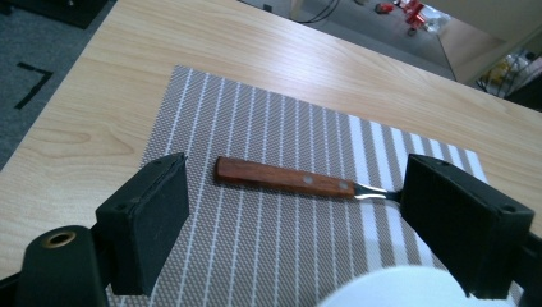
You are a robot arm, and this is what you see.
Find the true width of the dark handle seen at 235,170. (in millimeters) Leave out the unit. 13
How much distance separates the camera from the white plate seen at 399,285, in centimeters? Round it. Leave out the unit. 14
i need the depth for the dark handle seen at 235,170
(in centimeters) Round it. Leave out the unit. 17
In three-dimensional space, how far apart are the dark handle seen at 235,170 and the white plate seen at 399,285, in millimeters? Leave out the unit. 109
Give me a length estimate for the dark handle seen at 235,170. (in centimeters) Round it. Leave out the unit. 10
